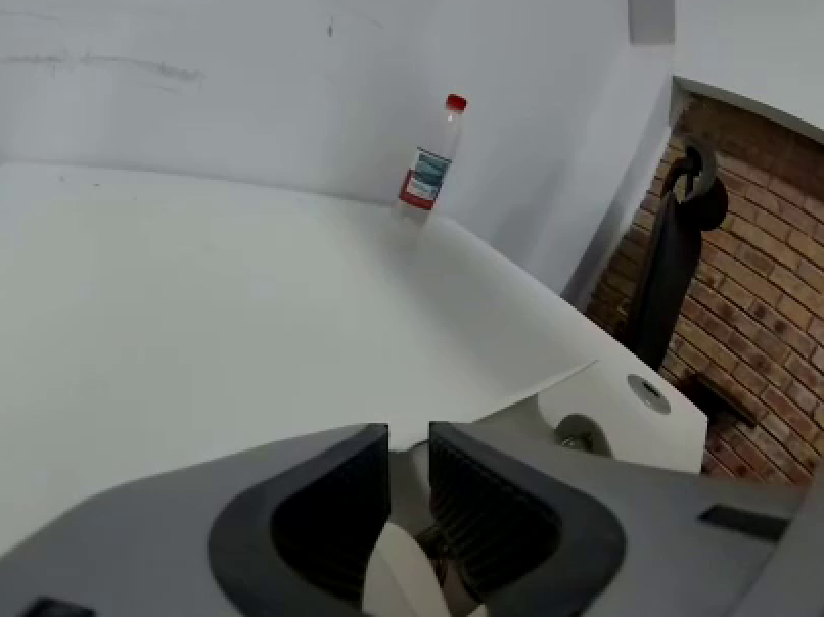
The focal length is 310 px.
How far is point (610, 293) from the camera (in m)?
1.04
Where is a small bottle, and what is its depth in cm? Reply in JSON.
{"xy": [436, 152], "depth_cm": 49.1}
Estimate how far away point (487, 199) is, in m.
0.78
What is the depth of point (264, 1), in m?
0.33
